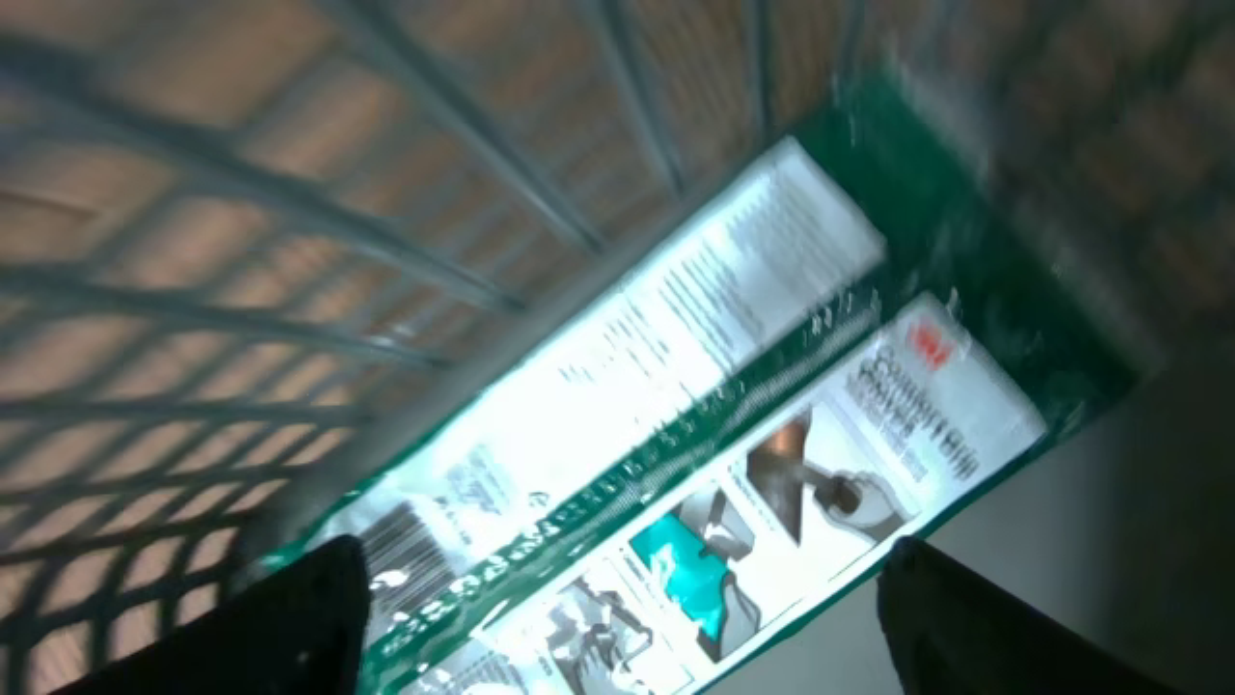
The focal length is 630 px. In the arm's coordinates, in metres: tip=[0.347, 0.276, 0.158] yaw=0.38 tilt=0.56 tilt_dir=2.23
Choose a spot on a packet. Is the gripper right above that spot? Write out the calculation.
Packet: pixel (830, 365)
Going straight down, the gripper lands at: (681, 474)
Error right in the image ~ 0.051 m
Error up in the image ~ 0.038 m
Image right, in the arm's axes = (cos(yaw), sin(yaw)) = (cos(0.38), sin(0.38)) = (0.929, 0.371)
Image up, in the arm's axes = (-sin(yaw), cos(yaw)) = (-0.371, 0.929)
Move = error right * image right + error up * image up = 0.051 * (0.929, 0.371) + 0.038 * (-0.371, 0.929) = (0.033, 0.054) m
Goal = tip + move = (0.347, 0.276) + (0.033, 0.054) = (0.380, 0.330) m
Length of the move = sqrt(0.033**2 + 0.054**2) = 0.063 m
Lined up (within 0.02 m)? 0.063 >= 0.02, so no
